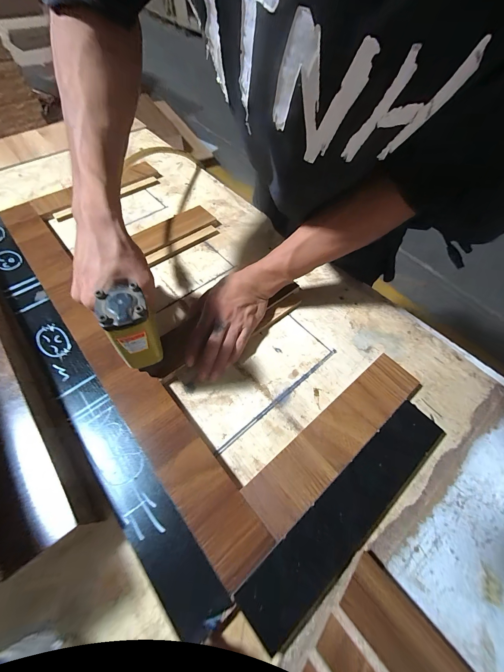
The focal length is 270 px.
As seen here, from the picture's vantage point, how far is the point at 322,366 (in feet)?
1.329

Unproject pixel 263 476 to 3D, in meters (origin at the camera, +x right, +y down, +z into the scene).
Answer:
(0.013, 0.160, 0.313)

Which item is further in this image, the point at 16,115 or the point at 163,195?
the point at 16,115

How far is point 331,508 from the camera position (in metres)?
0.297

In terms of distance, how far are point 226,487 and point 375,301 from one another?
0.375 meters

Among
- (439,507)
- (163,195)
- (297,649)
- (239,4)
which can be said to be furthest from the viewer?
(163,195)

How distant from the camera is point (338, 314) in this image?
457mm

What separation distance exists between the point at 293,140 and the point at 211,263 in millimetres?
311

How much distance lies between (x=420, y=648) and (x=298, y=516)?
0.437ft

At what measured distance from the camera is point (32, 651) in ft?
0.788

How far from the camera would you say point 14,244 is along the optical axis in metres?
0.510

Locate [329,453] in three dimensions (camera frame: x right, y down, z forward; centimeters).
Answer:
(9.2, 14.0, 32.6)

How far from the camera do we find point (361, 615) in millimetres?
236

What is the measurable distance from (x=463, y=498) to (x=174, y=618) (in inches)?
12.96

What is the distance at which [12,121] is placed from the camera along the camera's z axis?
749 mm

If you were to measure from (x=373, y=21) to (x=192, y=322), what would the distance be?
34.0 centimetres

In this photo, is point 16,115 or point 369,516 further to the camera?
point 16,115

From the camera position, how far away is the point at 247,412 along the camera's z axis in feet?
1.205

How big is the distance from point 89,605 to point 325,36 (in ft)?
1.545

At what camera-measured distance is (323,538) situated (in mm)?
282

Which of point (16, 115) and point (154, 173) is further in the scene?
point (16, 115)

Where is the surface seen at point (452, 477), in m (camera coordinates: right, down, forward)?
(0.241, 0.171, 0.331)

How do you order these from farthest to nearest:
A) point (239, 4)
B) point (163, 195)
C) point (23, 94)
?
1. point (23, 94)
2. point (163, 195)
3. point (239, 4)
